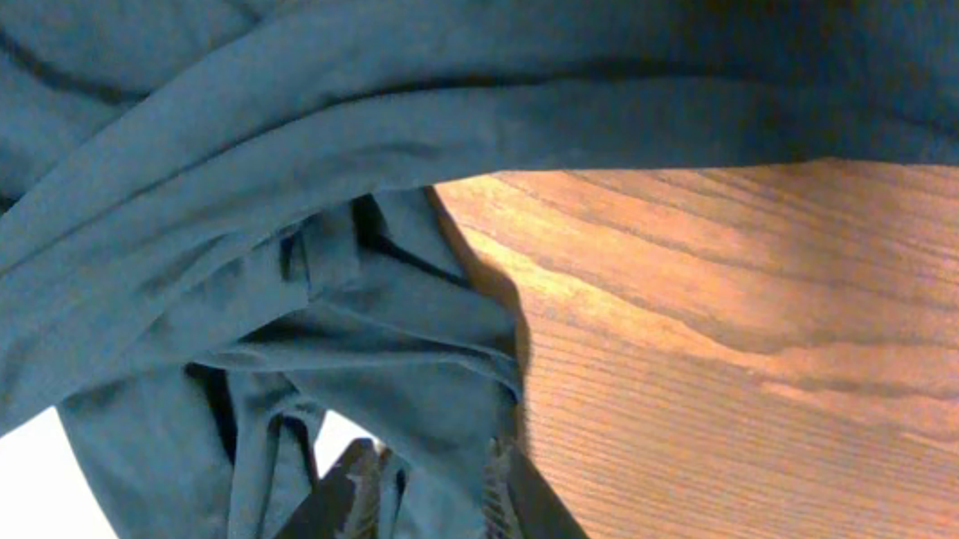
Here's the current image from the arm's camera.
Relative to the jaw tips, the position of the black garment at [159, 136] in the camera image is higher.
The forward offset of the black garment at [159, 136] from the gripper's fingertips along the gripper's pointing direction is 7 inches.
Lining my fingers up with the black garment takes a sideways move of 5 inches left.
